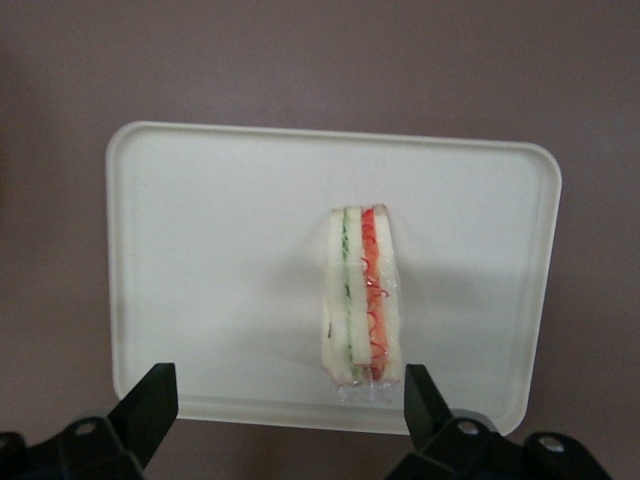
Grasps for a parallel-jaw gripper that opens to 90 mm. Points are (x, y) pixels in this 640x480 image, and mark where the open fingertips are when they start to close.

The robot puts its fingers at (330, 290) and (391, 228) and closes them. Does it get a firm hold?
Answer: No

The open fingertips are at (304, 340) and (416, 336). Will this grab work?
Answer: Yes

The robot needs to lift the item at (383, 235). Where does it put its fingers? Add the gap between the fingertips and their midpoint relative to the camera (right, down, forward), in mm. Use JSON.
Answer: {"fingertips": [[310, 298], [411, 299]], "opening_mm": 78, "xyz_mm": [29, 42, 301]}

